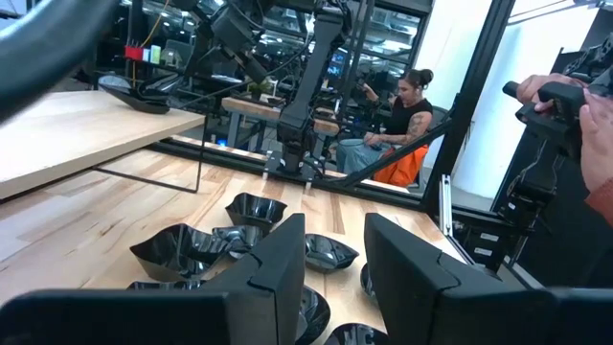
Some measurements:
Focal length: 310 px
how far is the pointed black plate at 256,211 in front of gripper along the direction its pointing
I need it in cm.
36.6 centimeters.

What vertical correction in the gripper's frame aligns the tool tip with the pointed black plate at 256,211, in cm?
Down 17.6 centimeters.

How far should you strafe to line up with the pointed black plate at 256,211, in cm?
Left 9.8 centimeters.

